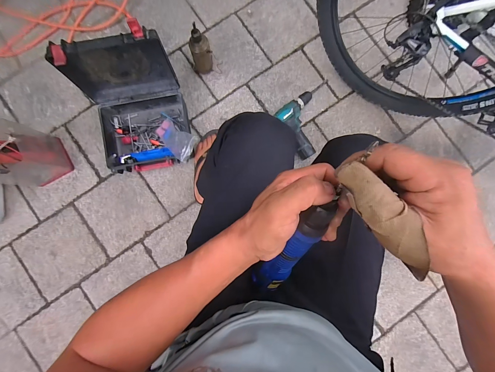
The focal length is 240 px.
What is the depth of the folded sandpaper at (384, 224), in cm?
19.9
